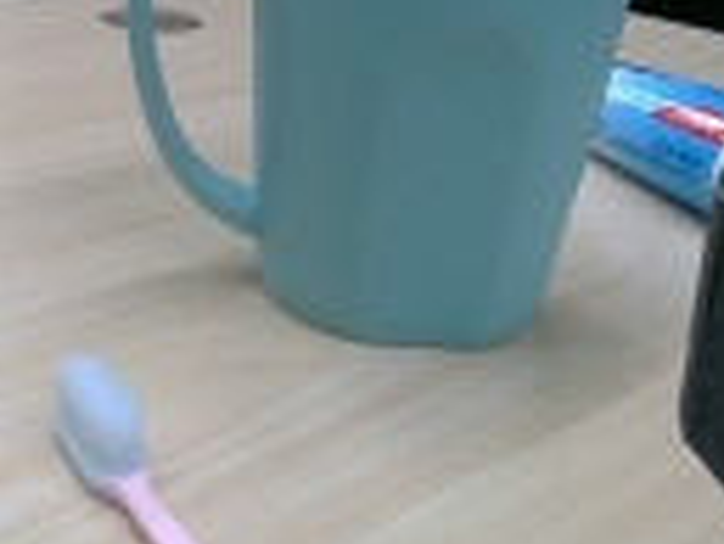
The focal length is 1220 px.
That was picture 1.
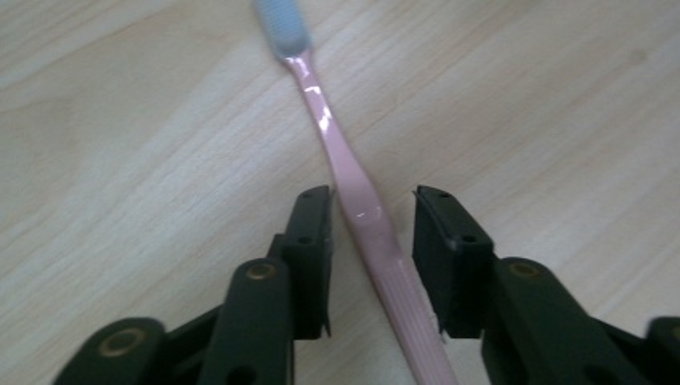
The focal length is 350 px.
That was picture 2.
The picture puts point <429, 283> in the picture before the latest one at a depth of 28.8 cm.
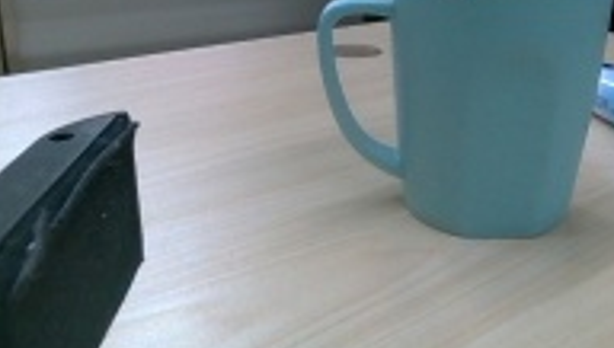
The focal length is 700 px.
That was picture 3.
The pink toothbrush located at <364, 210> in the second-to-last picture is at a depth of 11.6 cm.
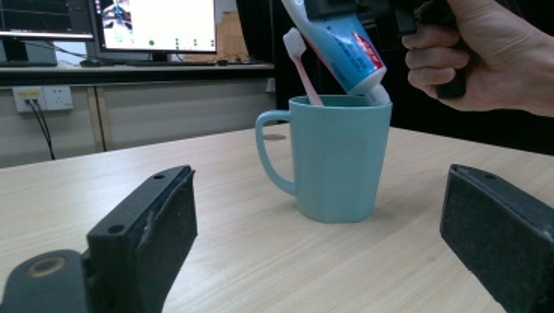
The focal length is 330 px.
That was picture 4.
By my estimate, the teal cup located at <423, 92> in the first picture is 26.4 cm from the camera.
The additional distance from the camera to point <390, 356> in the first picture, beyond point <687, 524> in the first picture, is 4.2 cm.
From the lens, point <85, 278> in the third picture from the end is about 10.8 cm away.
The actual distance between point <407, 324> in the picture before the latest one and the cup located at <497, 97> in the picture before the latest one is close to 8.7 cm.
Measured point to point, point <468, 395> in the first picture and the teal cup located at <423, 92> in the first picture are 6.7 cm apart.
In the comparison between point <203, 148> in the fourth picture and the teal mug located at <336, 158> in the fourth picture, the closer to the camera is the teal mug located at <336, 158> in the fourth picture.
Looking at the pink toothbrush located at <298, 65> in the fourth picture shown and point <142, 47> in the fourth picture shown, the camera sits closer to the pink toothbrush located at <298, 65> in the fourth picture shown.
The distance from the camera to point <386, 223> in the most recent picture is 28.0 cm.
